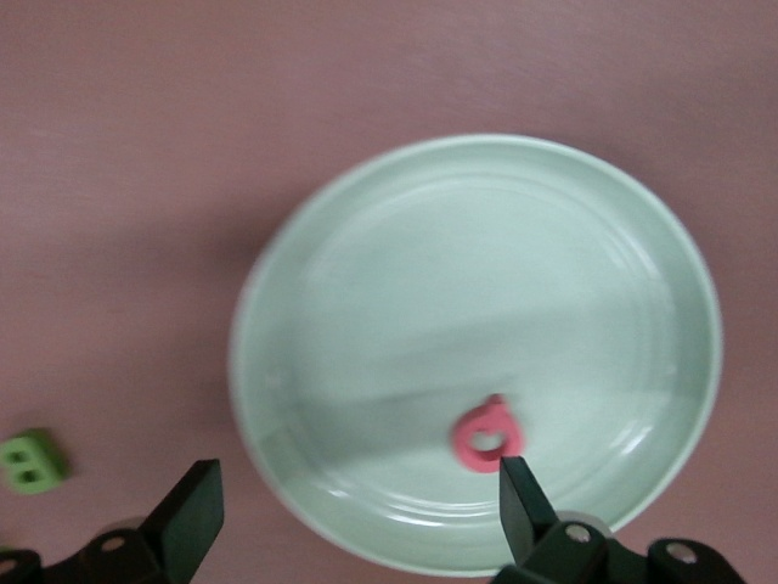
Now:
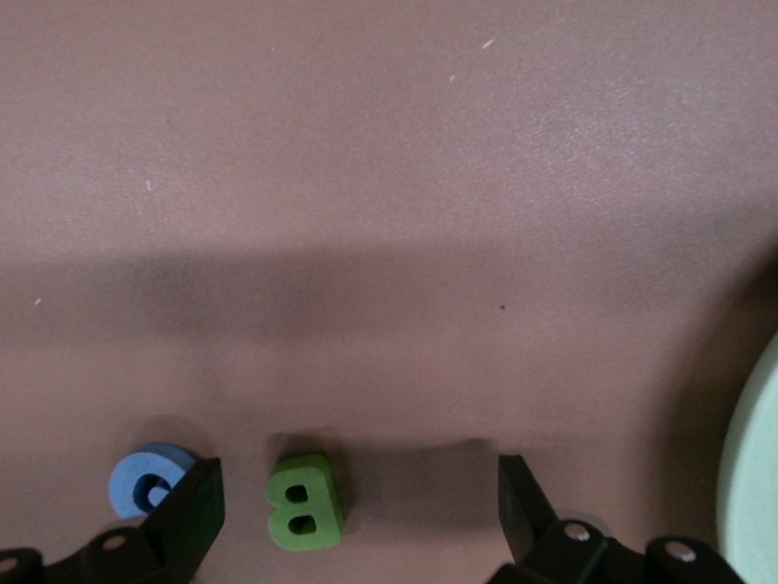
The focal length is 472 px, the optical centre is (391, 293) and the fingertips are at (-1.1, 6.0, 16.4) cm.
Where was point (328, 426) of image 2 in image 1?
[40, 407]
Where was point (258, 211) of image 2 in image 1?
out of view
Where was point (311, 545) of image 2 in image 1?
[40, 489]
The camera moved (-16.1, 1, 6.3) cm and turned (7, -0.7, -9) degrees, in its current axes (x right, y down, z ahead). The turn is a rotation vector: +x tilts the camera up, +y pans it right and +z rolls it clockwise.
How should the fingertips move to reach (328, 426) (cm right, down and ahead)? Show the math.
In image 1: (40, 407)
Lens distortion: small
Corrected for the turn = (40, 407) rotated by (-7, 0.7, 9) degrees = (20, 410)
Disparity in x = 20 - 328 = -308 px
Pixels from centre = 20 - 391 = -371 px
Depth = (focal length * move right - pixels from centre * move ahead) / disparity = (472 * (-16.1) - (-371) * 6.3) / (-308) = (-7599.2 - (-2337.3)) / (-308) = -5261.9 / (-308) = 17.1 cm
Right of the camera = (x - centre x) * depth / focal length = (328 - 391) * 17.1 / 472 = -2.3 cm
Down from the camera = (y - centre y) * depth / focal length = (426 - 293) * 17.1 / 472 = 4.8 cm
Offset = (right, down, depth) - fingertips = (-2.3, 4.8, 17.1) - (-1.1, 6.0, 16.4) = (-1.2, -1.2, 0.7) cm
Between the fingers? maybe
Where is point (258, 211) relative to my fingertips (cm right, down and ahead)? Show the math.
In image 1: out of view, so can't triangulate
Estimated depth ≈ 15.4 cm
Right of the camera = (x - centre x) * depth / focal length = (258 - 391) * 15.4 / 472 = -4.3 cm
Down from the camera = (y - centre y) * depth / focal length = (211 - 293) * 15.4 / 472 = -2.7 cm
Offset = (right, down, depth) - fingertips = (-4.3, -2.7, 15.4) - (-1.1, 6.0, 16.4) = (-3.2, -8.7, -1.0) cm
Between the fingers? no
